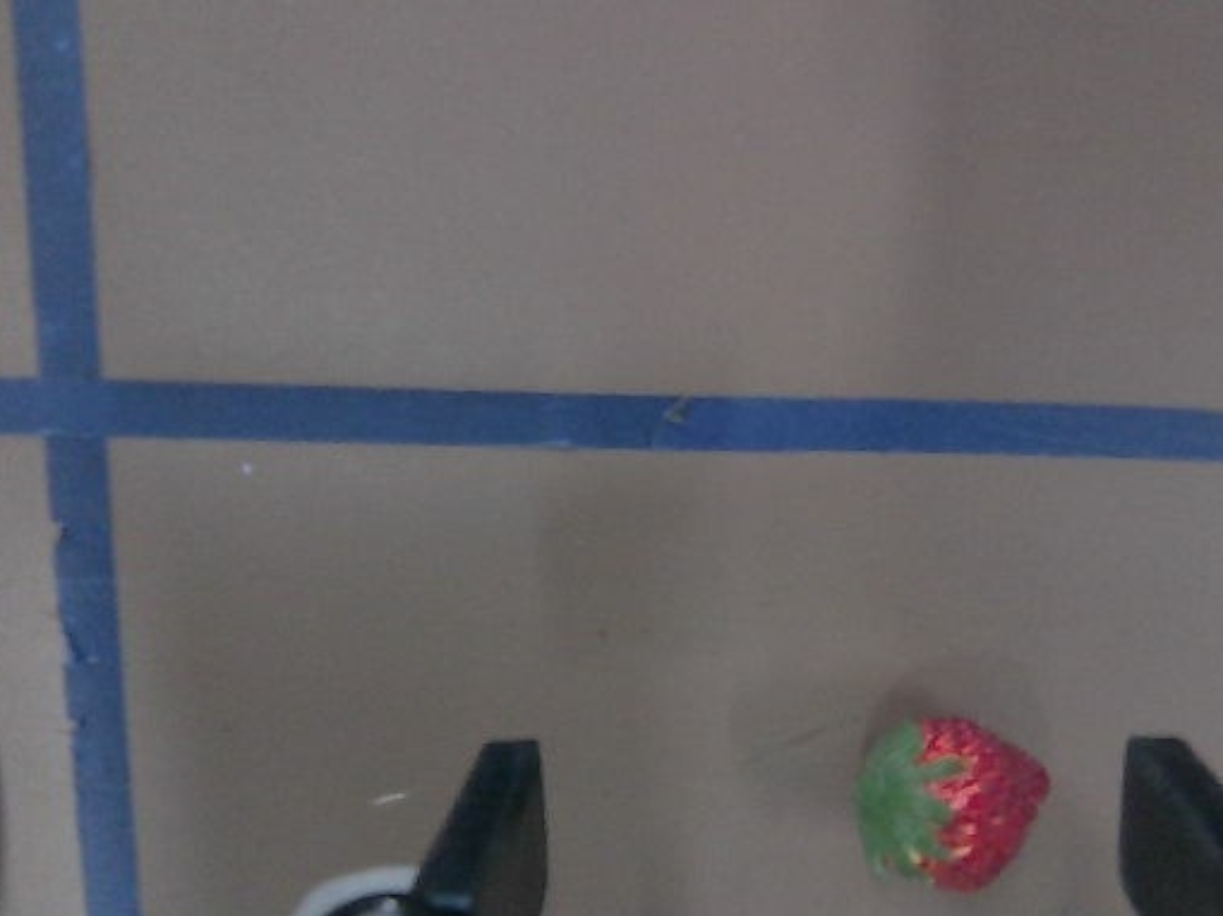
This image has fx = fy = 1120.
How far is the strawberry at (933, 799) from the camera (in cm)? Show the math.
True span: about 3.1 cm
Opposite edges: (863, 765), (1020, 843)
Apparent span = sqrt((1020 - 863)^2 + (843 - 765)^2) = 175 px
Distance from the camera = focal length * true span / apparent span = 1120 * 3.1 / 175 = 19.8 cm
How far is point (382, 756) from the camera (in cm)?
20.9
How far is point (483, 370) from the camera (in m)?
0.192
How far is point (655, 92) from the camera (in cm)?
18.4
